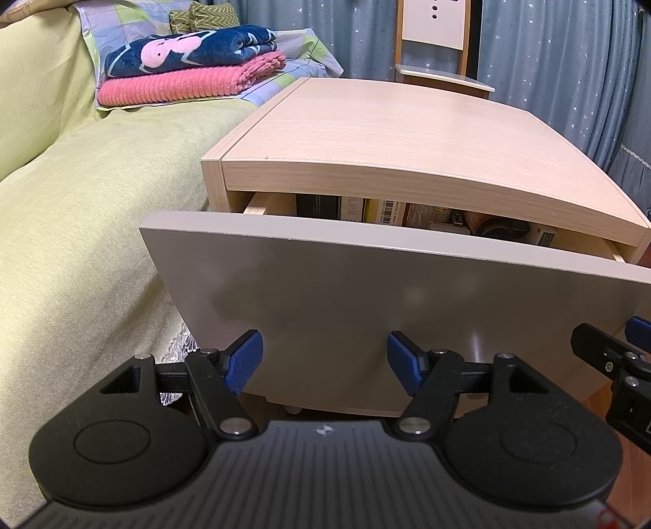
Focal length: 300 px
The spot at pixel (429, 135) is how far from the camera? About 8.9 inches.
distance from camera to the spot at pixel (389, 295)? About 5.1 inches.
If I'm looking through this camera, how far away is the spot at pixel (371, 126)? About 9.2 inches.
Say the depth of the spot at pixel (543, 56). About 40.6 inches.
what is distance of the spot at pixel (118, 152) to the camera About 14.7 inches.
